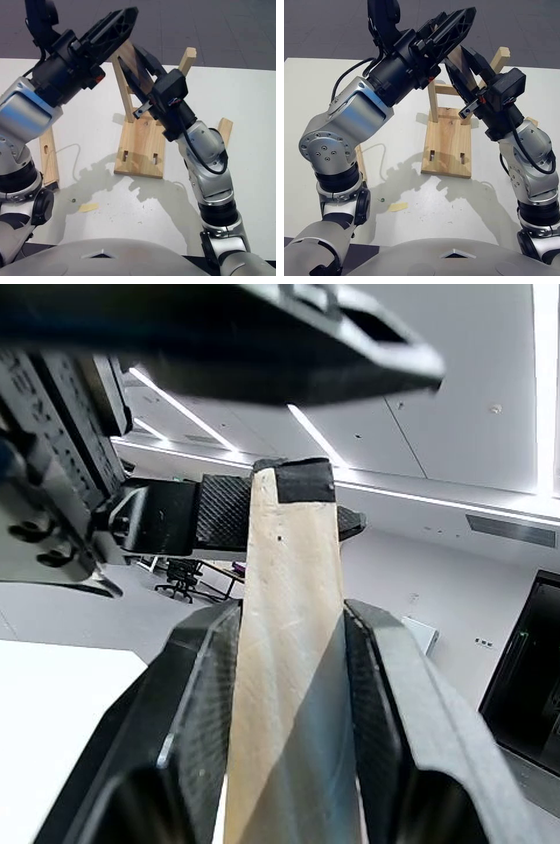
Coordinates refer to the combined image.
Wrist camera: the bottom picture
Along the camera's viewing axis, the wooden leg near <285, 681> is 0.08 m out.
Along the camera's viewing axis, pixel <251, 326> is 0.07 m out.
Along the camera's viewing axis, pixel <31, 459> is 0.09 m out.
